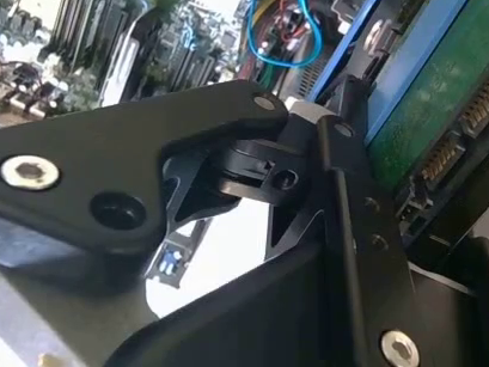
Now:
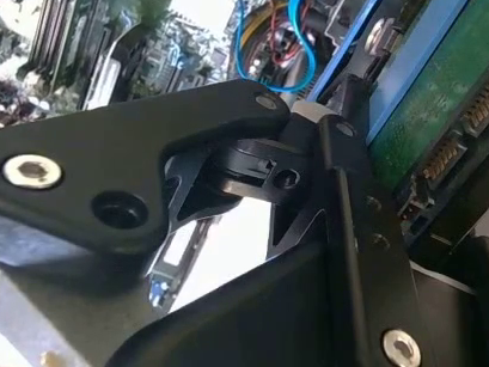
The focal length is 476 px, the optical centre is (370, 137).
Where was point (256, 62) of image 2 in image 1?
[264, 44]
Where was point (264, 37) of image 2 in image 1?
[272, 20]
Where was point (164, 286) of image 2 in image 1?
[177, 255]
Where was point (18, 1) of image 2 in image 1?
out of view
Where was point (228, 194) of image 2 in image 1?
on the gripper
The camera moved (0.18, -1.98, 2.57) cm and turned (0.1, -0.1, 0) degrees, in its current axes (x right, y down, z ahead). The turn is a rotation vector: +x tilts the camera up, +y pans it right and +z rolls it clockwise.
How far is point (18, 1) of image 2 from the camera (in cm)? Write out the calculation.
In image 1: out of view, so can't triangulate
Depth by eye ≈ 38.2 cm
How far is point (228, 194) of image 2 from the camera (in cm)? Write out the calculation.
In image 1: it moves with the camera, so can't triangulate
Depth by eye ≈ 10.6 cm
